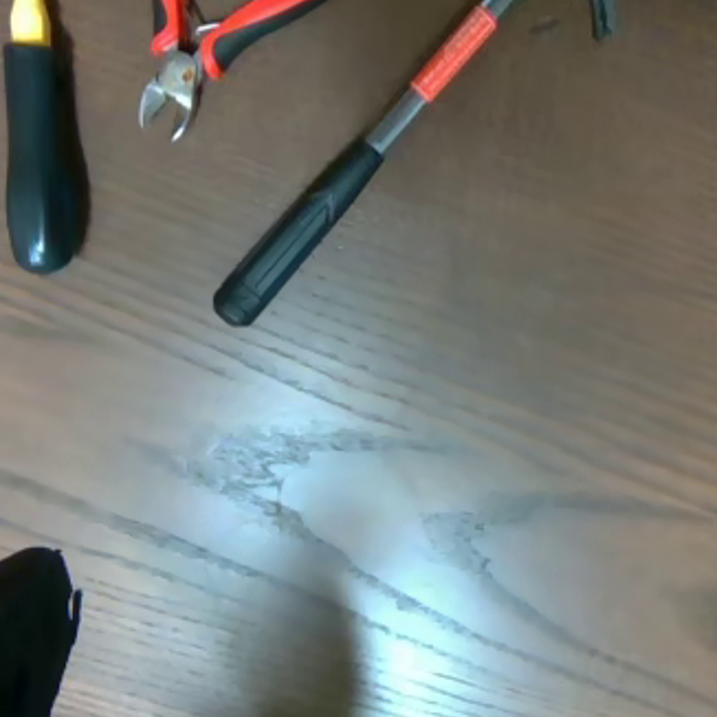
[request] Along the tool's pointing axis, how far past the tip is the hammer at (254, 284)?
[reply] 17.0 cm
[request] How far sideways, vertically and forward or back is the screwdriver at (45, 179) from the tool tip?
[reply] left by 12.8 cm, up by 1.6 cm, forward by 17.0 cm
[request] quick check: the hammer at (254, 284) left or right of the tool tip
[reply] left
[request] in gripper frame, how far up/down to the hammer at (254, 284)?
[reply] down by 2.3 cm
